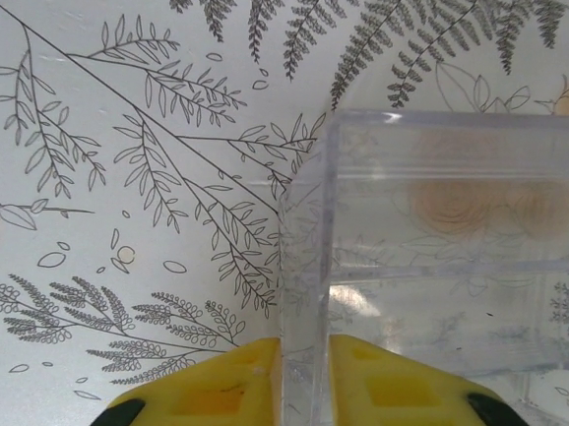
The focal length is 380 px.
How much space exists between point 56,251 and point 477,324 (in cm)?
16.0

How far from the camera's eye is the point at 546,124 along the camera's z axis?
0.143m

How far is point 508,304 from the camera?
0.504ft

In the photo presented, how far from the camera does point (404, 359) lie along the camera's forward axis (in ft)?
0.248

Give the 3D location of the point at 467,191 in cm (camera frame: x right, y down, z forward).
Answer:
(7.0, -0.8, 14.4)

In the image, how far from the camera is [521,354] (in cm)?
15.8

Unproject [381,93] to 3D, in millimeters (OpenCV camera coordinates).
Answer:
(34, -42, 134)

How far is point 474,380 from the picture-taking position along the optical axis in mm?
157

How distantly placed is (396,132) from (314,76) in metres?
0.035

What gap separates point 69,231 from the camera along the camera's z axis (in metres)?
0.129

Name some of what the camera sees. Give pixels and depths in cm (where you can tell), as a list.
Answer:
- clear box (453,244)
- table (127,175): 12.8 cm

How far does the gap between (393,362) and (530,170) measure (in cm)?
11.3

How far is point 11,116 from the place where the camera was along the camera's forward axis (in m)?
0.121

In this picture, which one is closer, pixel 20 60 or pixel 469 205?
pixel 20 60

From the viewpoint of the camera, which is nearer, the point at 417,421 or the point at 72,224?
the point at 417,421

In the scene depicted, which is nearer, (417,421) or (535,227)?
(417,421)

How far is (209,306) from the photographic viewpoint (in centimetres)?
13.8

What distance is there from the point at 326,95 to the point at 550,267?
0.382ft
